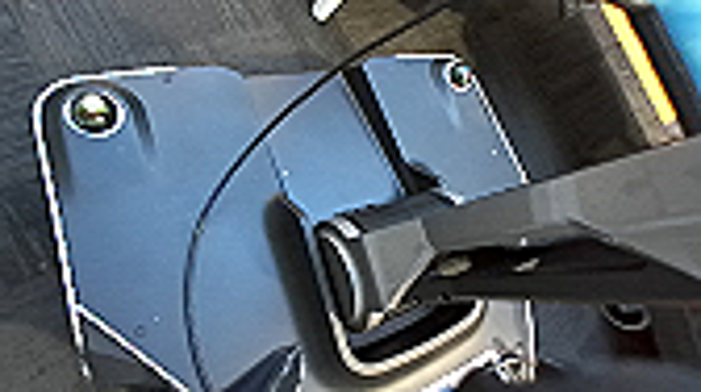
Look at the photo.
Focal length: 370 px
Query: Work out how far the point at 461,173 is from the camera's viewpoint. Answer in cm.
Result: 58.1
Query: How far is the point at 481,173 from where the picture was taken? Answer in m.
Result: 0.602
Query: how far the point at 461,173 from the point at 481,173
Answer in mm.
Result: 45
